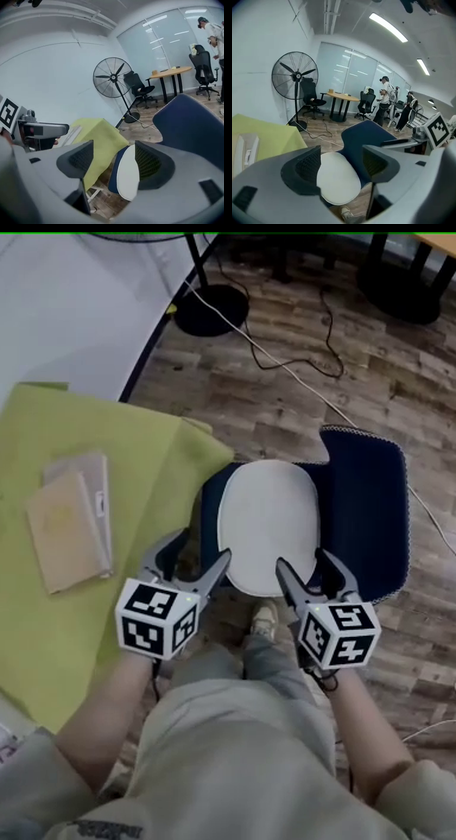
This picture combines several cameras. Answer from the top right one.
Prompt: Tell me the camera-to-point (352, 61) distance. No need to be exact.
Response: 2.2 m

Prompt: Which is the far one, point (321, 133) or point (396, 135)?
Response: Point (396, 135)

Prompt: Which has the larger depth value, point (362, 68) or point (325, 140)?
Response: Point (362, 68)

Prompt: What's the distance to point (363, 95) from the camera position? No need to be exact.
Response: 2.3 m

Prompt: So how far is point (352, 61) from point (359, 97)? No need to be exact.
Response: 1.5 m

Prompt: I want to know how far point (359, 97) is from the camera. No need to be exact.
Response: 2.8 m

